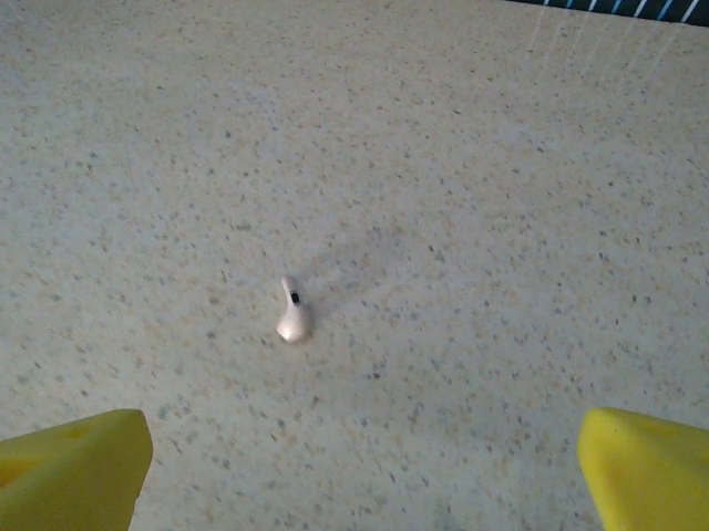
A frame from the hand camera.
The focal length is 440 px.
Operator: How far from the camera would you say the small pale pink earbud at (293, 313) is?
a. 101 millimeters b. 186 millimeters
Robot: b.
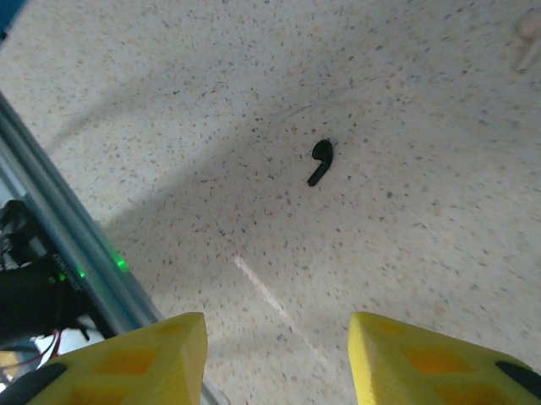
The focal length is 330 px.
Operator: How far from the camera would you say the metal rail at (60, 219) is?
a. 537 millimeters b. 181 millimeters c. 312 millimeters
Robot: c.
